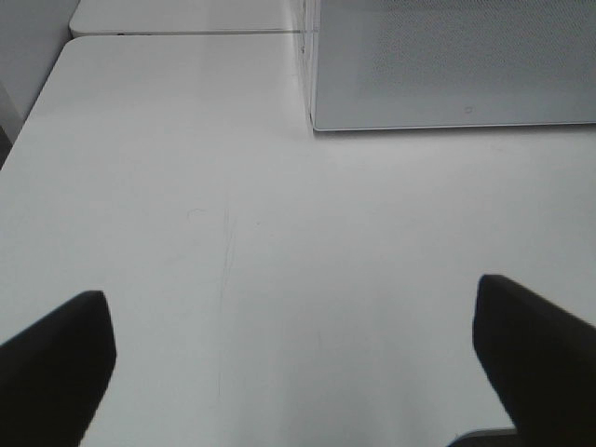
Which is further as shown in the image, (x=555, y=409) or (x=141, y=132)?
(x=141, y=132)

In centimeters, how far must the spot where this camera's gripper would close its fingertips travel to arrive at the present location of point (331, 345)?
27.0

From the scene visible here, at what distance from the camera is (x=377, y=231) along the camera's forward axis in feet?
1.479

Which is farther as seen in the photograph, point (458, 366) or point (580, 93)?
point (580, 93)

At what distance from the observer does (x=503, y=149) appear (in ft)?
1.711

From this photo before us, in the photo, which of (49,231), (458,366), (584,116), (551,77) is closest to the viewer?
(458,366)

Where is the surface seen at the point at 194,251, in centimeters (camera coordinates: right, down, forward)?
(-9.7, 4.6, 43.6)

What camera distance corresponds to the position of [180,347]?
375mm

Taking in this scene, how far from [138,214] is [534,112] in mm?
445

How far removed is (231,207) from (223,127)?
127 mm

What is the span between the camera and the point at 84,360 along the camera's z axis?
106 millimetres

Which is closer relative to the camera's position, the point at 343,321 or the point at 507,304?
the point at 507,304

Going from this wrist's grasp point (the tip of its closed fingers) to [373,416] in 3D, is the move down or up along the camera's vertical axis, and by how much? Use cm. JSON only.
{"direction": "down", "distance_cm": 12.5}

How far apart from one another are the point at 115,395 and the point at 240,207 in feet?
0.664

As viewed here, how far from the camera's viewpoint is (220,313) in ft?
1.297

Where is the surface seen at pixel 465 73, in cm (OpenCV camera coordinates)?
(17.4, -13.4, 47.7)

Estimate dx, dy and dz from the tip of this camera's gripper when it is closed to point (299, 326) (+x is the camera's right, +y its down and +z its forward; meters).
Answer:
(0.003, 0.072, 0.266)

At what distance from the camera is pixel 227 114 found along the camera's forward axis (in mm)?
569

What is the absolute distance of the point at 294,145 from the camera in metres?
0.531

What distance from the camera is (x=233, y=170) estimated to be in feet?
1.659

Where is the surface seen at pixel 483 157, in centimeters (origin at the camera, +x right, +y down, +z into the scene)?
(20.8, -5.0, 51.3)

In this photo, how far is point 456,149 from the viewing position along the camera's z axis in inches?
20.58

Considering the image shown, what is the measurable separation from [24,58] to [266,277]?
1.386 feet

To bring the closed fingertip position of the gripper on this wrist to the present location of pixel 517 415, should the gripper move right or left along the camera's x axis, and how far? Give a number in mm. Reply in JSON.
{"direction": "right", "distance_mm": 50}

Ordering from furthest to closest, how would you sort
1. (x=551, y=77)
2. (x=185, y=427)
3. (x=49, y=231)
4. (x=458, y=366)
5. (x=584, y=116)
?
(x=584, y=116)
(x=551, y=77)
(x=49, y=231)
(x=458, y=366)
(x=185, y=427)

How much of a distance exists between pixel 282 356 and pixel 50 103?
0.443m

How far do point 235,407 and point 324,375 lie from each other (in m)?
0.071
